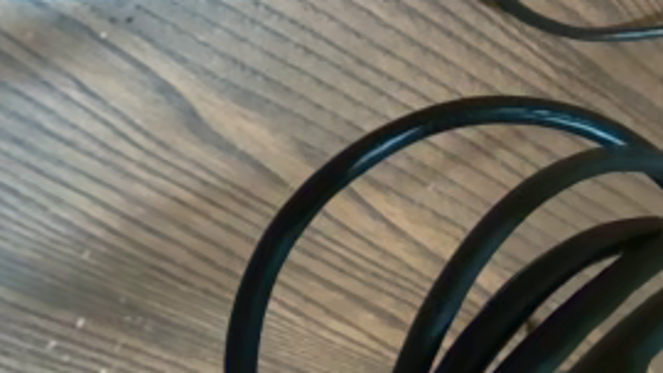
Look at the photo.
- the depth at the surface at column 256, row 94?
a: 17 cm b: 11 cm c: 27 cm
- c
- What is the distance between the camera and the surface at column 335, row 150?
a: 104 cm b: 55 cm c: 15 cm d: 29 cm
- d
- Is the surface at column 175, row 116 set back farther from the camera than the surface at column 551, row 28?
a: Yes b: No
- b
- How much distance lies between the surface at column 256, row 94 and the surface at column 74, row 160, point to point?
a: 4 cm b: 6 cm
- b
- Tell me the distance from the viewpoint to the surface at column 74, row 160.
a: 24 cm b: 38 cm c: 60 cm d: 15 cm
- a
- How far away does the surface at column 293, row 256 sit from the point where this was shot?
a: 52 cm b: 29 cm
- b
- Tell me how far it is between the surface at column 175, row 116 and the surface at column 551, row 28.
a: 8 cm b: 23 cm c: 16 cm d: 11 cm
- c
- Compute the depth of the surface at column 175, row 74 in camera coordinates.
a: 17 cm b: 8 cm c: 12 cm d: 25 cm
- d
